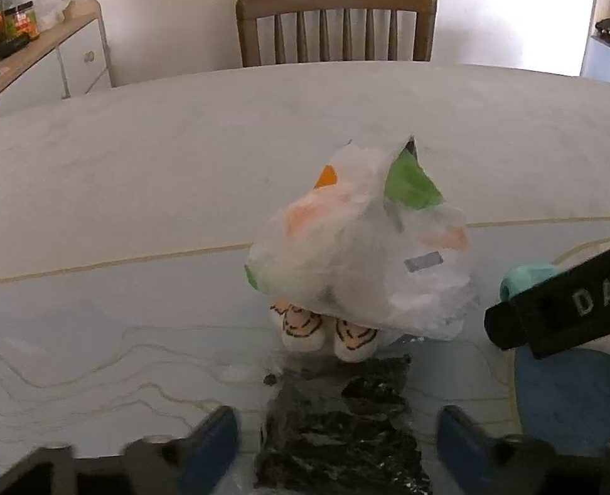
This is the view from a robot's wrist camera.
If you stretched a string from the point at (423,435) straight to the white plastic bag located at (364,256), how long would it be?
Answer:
7.1 centimetres
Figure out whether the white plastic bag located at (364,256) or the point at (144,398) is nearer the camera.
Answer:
the white plastic bag located at (364,256)
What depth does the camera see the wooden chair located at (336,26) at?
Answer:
103.1 centimetres
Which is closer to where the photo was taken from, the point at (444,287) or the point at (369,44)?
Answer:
the point at (444,287)
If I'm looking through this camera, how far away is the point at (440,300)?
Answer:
14.7 centimetres
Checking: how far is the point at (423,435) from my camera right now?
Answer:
15.5 centimetres
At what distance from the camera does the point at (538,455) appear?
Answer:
8.3 centimetres
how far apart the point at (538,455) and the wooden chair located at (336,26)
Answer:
110.7 centimetres
